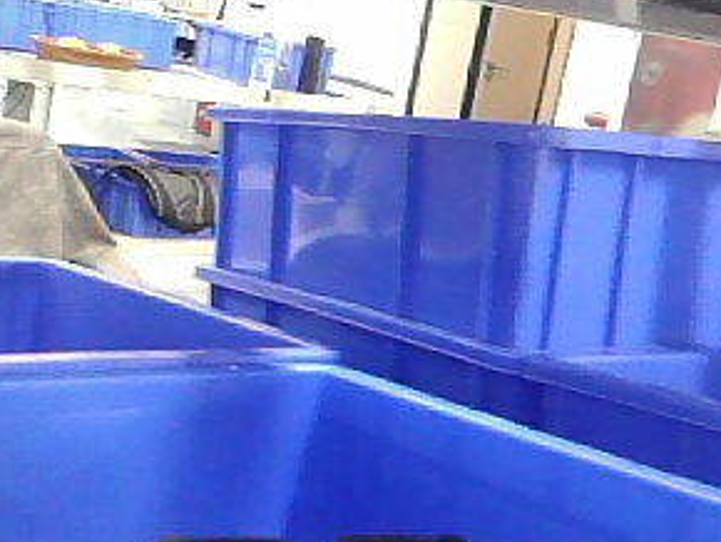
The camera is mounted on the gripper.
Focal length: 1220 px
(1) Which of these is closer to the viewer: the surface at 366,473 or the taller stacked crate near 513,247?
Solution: surface at 366,473
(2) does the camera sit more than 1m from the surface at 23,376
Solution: No.
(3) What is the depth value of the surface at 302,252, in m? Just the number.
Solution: 1.014
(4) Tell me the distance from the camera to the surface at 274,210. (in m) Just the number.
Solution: 1.044
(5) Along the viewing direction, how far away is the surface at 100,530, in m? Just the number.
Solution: 0.630
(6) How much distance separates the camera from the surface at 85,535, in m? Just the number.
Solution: 0.624
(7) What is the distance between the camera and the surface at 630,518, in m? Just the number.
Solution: 0.505
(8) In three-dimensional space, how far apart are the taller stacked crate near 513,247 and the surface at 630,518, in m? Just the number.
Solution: 0.345
